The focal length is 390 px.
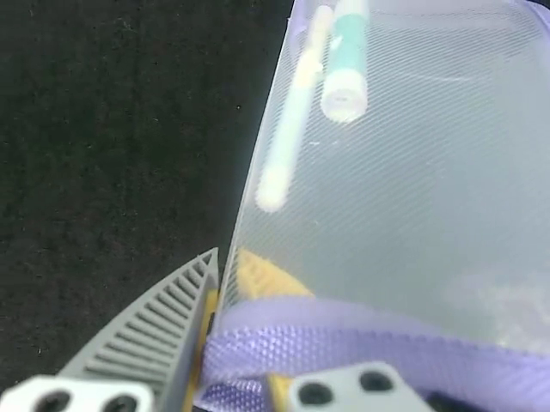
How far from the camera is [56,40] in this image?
225 millimetres

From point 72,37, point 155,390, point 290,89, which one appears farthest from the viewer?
point 72,37

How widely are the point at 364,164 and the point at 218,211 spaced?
0.326 ft

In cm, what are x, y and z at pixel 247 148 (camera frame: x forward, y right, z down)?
(23.6, -1.0, -3.2)

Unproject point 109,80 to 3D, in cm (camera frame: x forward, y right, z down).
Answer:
(22.9, -9.1, -7.0)

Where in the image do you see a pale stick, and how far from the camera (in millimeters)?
(288, 138), 183 millimeters

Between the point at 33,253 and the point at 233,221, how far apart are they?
0.128 metres

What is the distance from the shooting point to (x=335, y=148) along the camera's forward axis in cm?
18.5

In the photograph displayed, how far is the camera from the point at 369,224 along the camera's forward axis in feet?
0.599

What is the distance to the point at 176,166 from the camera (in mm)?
239

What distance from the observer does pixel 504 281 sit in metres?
0.175

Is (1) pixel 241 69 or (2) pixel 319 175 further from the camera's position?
(1) pixel 241 69

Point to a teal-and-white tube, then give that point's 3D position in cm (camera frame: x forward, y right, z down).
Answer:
[345,60], at (17.9, 3.7, -6.4)

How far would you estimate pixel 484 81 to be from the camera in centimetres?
18.5

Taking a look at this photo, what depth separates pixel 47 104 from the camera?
0.761ft

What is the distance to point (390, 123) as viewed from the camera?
186 millimetres

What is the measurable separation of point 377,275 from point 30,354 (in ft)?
0.763

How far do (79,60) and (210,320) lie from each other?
197mm

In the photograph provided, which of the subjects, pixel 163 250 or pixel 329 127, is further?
pixel 163 250
